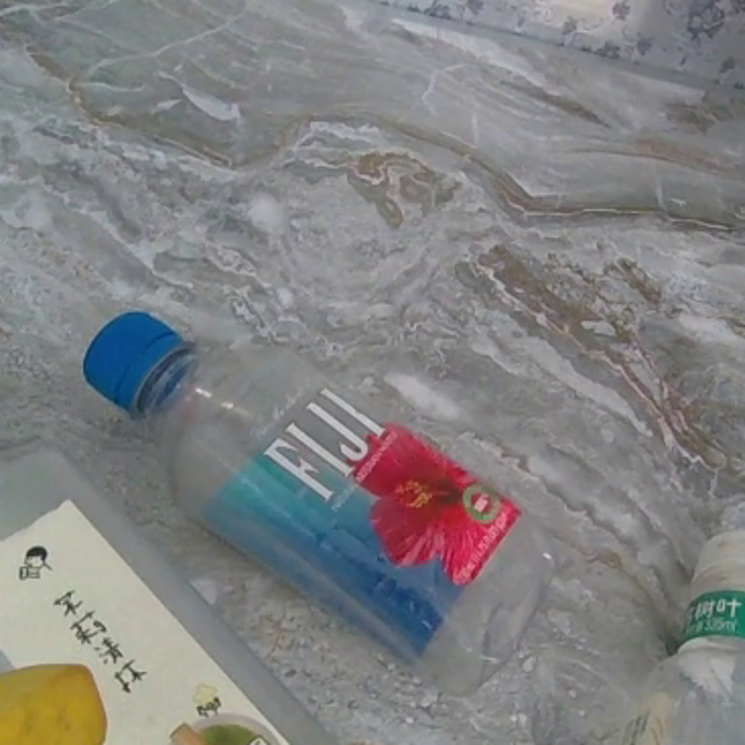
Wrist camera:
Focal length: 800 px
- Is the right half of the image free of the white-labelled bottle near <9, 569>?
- Yes
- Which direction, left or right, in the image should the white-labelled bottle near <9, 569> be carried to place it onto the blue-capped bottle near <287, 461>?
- Right
